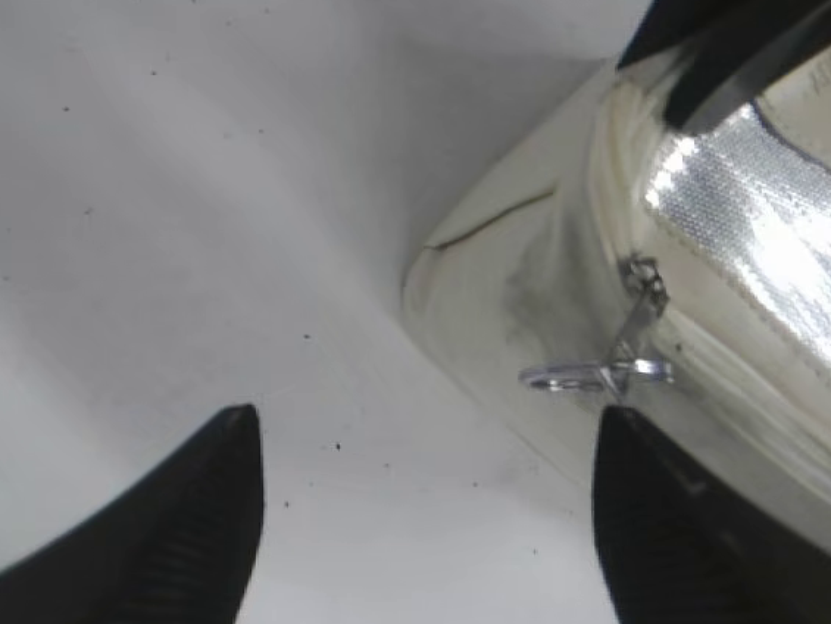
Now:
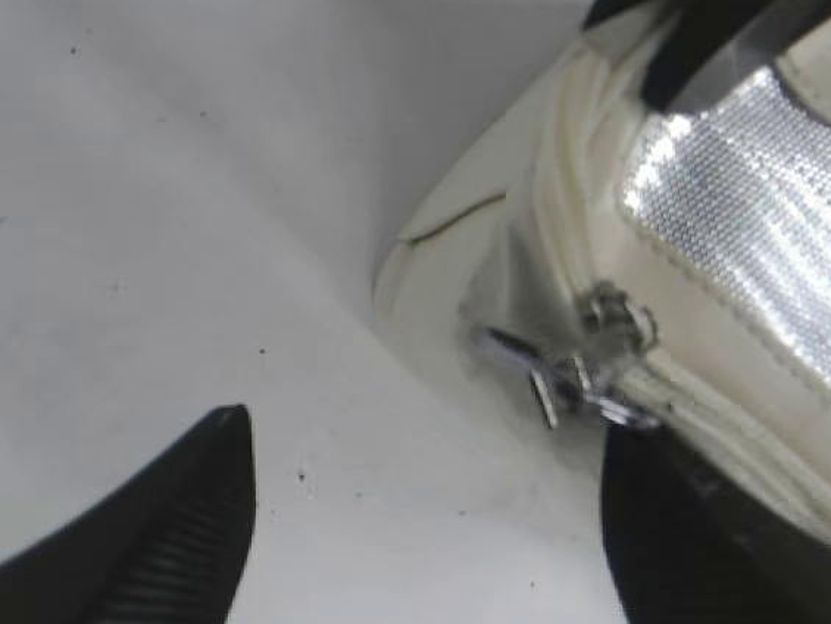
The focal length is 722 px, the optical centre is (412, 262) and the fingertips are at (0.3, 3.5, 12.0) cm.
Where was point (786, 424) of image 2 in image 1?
[769, 367]
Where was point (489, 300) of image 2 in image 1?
[537, 272]
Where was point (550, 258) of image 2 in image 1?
[600, 230]
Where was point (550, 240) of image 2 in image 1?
[601, 216]
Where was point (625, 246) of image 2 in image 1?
[648, 229]
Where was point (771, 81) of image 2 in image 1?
[752, 115]
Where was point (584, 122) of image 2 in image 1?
[627, 129]
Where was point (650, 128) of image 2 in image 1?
[666, 144]
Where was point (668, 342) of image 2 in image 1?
[676, 300]
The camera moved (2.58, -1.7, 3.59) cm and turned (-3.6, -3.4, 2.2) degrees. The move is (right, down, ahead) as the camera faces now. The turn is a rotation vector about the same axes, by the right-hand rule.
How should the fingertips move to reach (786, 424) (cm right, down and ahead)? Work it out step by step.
In image 1: (769, 367)
Lens distortion: small
Without the rotation = (769, 367) rotated by (3.6, 3.4, -2.2) degrees = (824, 309)
Shift in y = 309 − 424 = -115 px
Pixels from centre = 309 − 262 = 47 px
Depth = (focal length × move down − pixels from centre × move ahead) ÷ shift = (722 × (-1.7) − 47 × 3.59) ÷ (-115) = (-1227.4 − 168.73) ÷ (-115) = -1396.13 ÷ (-115) = 12.1 cm
Right of the camera = (x − centre x) × depth ÷ focal length = (786 − 412) × 12.1 ÷ 722 = 6.3 cm
Down from the camera = (y − centre y) × depth ÷ focal length = (424 − 262) × 12.1 ÷ 722 = 2.7 cm
Offset = (right, down, depth) − fingertips = (6.3, 2.7, 12.1) − (0.3, 3.5, 12.0) = (6.0, -0.8, 0.1) cm
Would closing now pinch that exact spot? no
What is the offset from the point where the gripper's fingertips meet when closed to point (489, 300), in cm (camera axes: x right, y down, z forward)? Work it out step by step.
In image 1: (537, 272)
Lens distortion: small
Without the rotation = (537, 272) rotated by (3.6, 3.4, -2.2) degrees = (581, 221)
Shift in x = 581 − 489 = 92 px
Pixels from centre = 581 − 412 = 169 px
Depth = (focal length × move right − pixels from centre × move ahead) ÷ shift = (722 × 2.58 − 169 × 3.59) ÷ 92 = (1862.76 − 606.71) ÷ 92 = 1256.05 ÷ 92 = 13.7 cm
Right of the camera = (x − centre x) × depth ÷ focal length = (489 − 412) × 13.7 ÷ 722 = 1.5 cm
Down from the camera = (y − centre y) × depth ÷ focal length = (300 − 262) × 13.7 ÷ 722 = 0.7 cm
Offset = (right, down, depth) − fingertips = (1.5, 0.7, 13.7) − (0.3, 3.5, 12.0) = (1.2, -2.8, 1.7) cm
Would closing now pinch that exact spot? no
